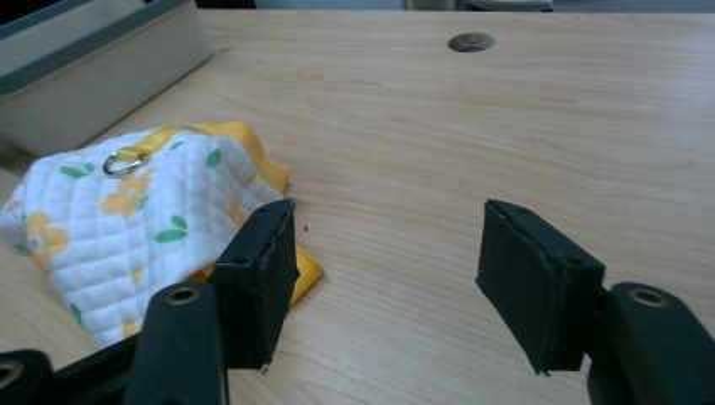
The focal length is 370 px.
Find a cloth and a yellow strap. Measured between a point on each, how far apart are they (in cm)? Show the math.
Cloth: pixel (127, 221), depth ≈ 17.0 cm
Yellow strap: pixel (150, 144), depth ≈ 19.8 cm
Gap in the image plane ≈ 4.1 cm
Depth gap = 19.8 - 17.0 = 2.8 cm
Total distance = √(gap in the image plane² + depth gap²) = √(4.1² + 2.8²) = 5.0 cm
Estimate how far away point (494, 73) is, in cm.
34.7
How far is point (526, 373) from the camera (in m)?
0.166
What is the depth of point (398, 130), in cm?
31.0
